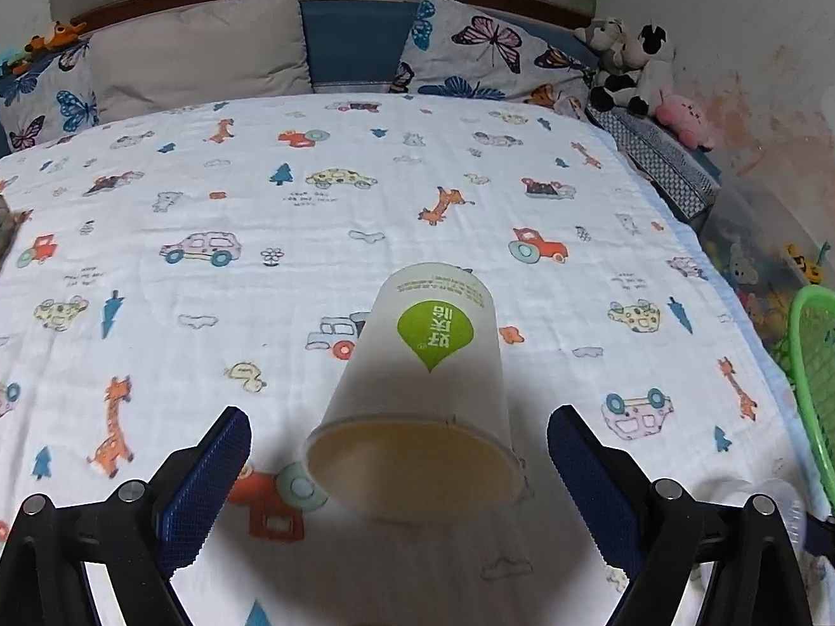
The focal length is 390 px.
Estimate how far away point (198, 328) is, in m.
0.182
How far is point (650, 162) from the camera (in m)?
0.879
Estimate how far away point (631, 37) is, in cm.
88.0
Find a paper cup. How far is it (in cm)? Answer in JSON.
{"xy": [413, 436], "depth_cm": 9.2}
